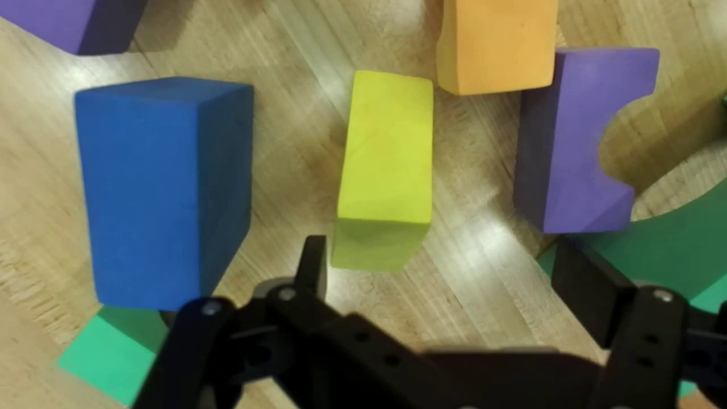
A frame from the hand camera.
[request] After spinning the image half a turn, is the orange block at 500,51 on the left-hand side?
[reply] Yes
[request] Which half of the photo would a careless crop have to discard to lose the purple arch block at 590,130, right or left?
[reply] Right
[request] Which way, right or left, should the view swing so the shot moves off the large blue block at 147,192 and onto the orange block at 500,51?
[reply] Right
[request] In a photo editor, should I drag the large blue block at 147,192 left or right to bring it horizontally closer to the yellow block at 388,159?
[reply] Right
[request] Suppose something hits the yellow block at 388,159 on the side next to the purple arch block at 590,130. Does the yellow block at 388,159 move left or right in the image?
[reply] Left
